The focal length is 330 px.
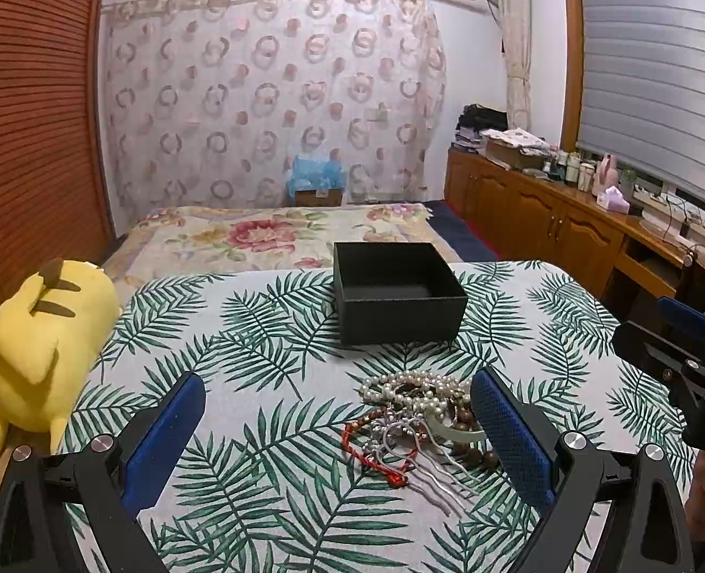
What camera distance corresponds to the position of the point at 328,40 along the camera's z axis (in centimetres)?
167.9

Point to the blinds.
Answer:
(671, 85)

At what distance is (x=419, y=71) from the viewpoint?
1.88 meters

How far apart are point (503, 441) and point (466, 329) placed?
29.2 cm

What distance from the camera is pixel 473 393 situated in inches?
4.38

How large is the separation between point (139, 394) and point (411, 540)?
261 mm

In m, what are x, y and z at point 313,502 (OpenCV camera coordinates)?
(-0.026, 0.150, 0.193)

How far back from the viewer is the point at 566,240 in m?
1.32

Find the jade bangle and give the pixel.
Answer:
[452, 434]

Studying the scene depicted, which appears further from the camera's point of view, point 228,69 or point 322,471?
point 228,69

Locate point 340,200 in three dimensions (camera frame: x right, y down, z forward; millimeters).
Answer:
(-71, -544, 2042)

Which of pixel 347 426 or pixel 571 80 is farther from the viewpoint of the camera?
pixel 571 80

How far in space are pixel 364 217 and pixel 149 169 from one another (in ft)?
4.96

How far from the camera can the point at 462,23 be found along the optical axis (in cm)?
172.5

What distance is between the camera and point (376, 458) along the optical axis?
0.22m

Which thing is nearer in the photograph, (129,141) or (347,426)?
(347,426)

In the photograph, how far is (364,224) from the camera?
1.38m

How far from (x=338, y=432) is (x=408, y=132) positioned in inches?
87.58

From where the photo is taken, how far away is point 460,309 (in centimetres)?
32.5
